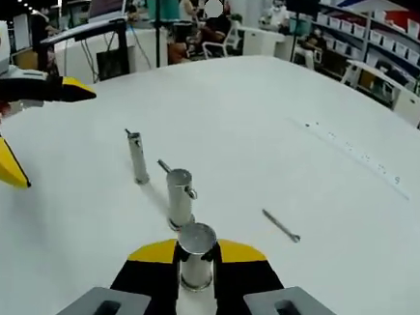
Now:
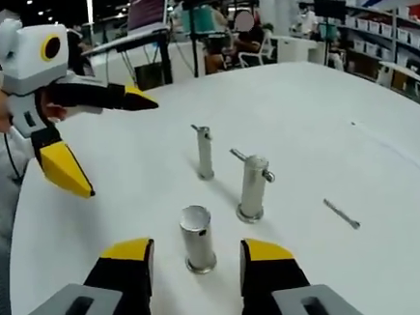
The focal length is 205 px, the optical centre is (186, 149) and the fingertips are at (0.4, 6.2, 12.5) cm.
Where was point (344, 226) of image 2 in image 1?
[283, 238]
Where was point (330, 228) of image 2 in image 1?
[266, 241]
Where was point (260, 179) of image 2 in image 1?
[183, 194]
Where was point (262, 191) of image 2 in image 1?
[189, 204]
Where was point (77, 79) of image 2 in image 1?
[19, 73]
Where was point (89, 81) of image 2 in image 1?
[31, 75]
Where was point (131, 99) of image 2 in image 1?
[70, 90]
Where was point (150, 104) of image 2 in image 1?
[88, 95]
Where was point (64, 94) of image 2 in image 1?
[6, 89]
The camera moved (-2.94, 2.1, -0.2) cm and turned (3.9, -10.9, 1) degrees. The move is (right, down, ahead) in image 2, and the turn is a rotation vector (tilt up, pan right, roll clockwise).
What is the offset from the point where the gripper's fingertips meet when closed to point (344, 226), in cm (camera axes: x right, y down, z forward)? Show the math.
In image 1: (283, 238)
Lens distortion: too large to triangulate
Depth by eye ≈ 14.7 cm
Right of the camera ≈ 15.6 cm
Down from the camera ≈ 7.6 cm
From the fingertips = (right, down, depth) - fingertips = (15.6, 7.6, 14.7) - (0.4, 6.2, 12.5) = (15.2, 1.4, 2.2) cm
Would closing now pinch that exact spot? no
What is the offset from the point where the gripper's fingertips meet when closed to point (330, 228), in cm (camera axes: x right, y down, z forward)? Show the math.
In image 1: (266, 241)
Lens distortion: too large to triangulate
Depth by eye ≈ 15.1 cm
Right of the camera ≈ 13.9 cm
Down from the camera ≈ 7.6 cm
From the fingertips = (right, down, depth) - fingertips = (13.9, 7.6, 15.1) - (0.4, 6.2, 12.5) = (13.5, 1.4, 2.6) cm
Would closing now pinch that exact spot? no
